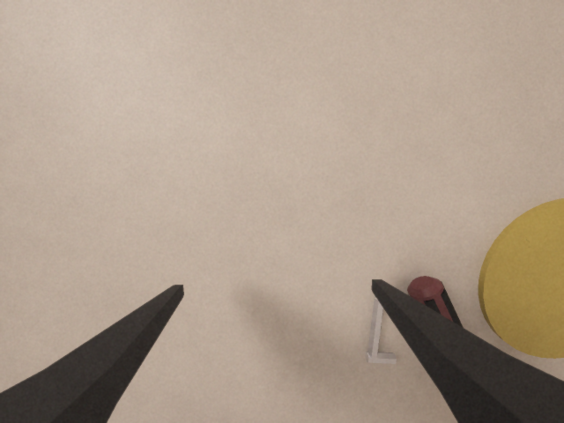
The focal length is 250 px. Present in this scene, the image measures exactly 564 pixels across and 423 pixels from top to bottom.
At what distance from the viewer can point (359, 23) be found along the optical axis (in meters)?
0.126

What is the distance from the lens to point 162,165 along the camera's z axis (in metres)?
0.136

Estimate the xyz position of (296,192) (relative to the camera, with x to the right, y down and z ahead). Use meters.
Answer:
(0.008, -0.011, 0.139)

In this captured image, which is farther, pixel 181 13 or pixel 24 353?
pixel 24 353

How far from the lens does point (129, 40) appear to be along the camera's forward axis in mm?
126

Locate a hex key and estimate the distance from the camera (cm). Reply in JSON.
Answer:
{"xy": [375, 338], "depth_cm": 14.7}

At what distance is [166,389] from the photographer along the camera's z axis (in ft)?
0.519

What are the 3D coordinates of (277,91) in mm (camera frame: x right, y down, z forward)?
(-3, -64, 131)

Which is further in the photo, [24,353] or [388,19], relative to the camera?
[24,353]

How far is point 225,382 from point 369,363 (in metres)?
0.093

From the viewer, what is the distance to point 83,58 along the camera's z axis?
0.418 feet

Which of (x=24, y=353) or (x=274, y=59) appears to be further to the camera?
(x=24, y=353)

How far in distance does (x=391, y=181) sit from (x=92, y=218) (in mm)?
172

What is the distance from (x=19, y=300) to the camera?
0.148 metres

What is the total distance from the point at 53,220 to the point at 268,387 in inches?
6.47

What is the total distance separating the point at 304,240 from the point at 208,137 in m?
0.079

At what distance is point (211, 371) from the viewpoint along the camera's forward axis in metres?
0.156

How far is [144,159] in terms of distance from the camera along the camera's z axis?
0.445 ft
